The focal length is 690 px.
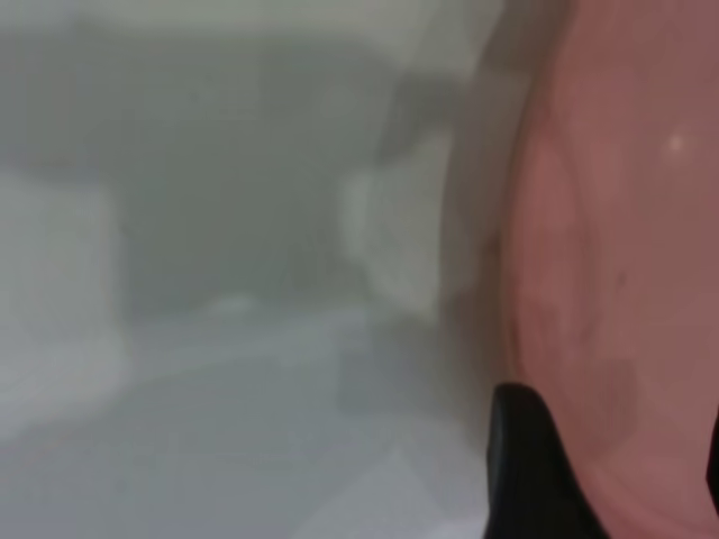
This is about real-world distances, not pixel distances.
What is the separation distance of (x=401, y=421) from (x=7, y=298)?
0.091 meters

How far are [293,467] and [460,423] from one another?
0.043 metres

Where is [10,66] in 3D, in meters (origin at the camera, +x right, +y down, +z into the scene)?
(-0.070, -0.041, 0.136)

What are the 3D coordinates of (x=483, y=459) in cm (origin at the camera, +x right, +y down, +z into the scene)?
(3.0, 4.7, 17.7)

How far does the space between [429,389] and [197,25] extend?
9.8 cm

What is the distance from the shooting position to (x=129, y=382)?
150 millimetres

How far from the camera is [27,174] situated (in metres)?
0.140

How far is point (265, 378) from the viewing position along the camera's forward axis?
0.519 ft

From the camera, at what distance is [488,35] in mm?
161

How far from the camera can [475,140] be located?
0.538 feet

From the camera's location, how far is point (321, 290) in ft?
0.521

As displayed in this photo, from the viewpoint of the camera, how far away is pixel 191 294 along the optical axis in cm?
15.1

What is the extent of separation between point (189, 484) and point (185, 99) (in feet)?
0.280

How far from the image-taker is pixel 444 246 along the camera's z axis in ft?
0.542

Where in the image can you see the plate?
(629, 225)
